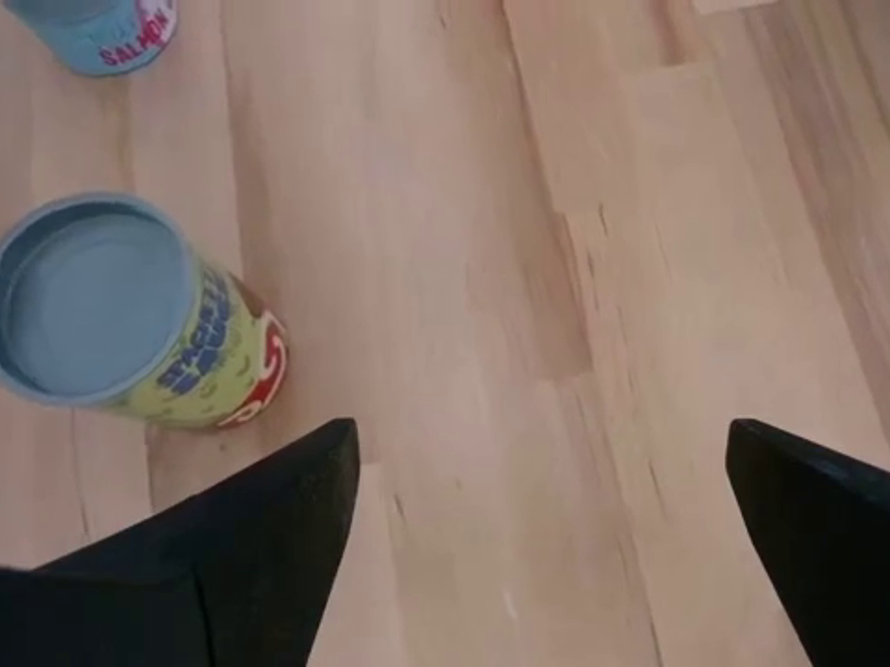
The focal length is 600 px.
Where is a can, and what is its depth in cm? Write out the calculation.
Location: (119, 327)
Edges: (115, 412), (152, 206)
Apparent size = √((152 - 115)² + (412 - 206)²) = 209 px
Physical size ≈ 6.0 cm
Distance from the camera = focal length × physical size / apparent size = 600 × 6.0 / 209 = 17.2 cm
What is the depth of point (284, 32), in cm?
29.3
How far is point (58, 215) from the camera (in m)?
0.177
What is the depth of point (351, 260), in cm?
26.2
